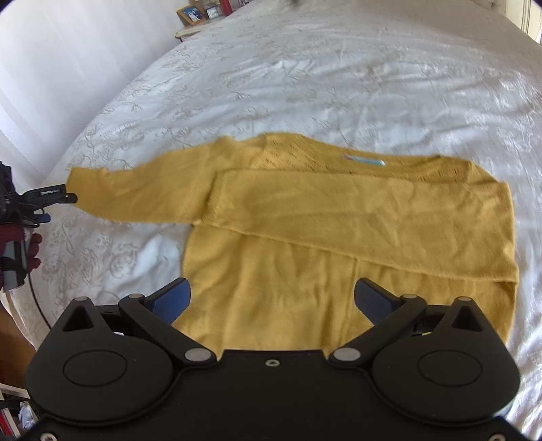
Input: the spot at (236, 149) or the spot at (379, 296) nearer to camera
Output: spot at (379, 296)
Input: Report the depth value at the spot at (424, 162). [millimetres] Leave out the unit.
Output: 297
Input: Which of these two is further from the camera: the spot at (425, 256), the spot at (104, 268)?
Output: spot at (104, 268)
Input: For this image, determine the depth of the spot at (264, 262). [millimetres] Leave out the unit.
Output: 276
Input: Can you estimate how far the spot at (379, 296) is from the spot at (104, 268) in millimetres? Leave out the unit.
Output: 372
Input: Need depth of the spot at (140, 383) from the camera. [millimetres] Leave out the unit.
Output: 41
